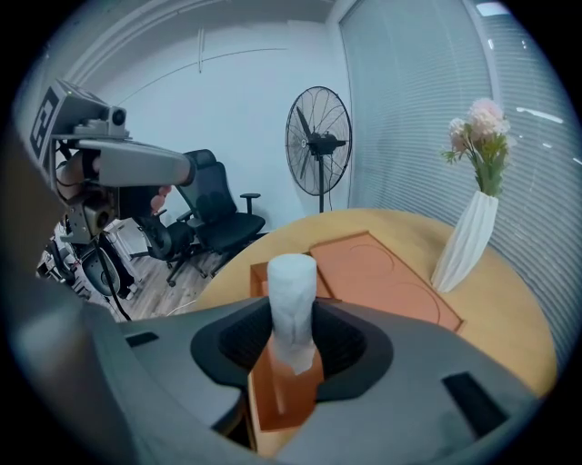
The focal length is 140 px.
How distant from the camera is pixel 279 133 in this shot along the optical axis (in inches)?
47.12

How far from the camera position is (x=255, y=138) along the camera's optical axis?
47.12 inches

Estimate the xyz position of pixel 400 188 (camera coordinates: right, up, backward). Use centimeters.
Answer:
(69.5, 27.0, -71.0)

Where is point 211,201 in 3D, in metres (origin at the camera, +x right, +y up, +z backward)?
(-0.807, 0.304, -1.267)

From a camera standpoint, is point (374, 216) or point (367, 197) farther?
point (367, 197)

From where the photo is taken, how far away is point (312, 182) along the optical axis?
1.120 metres

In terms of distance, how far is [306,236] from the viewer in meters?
0.426

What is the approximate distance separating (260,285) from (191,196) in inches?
50.72

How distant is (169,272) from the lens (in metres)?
1.355

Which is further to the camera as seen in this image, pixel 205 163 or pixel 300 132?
pixel 205 163

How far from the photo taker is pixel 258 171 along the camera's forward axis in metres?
1.368

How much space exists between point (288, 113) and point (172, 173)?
1520 millimetres

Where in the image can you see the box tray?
(284,393)

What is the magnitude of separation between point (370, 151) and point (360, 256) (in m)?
1.070

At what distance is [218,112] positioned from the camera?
100.5cm

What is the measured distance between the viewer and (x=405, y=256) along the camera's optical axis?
0.297m

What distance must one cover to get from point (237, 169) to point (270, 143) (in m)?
0.433
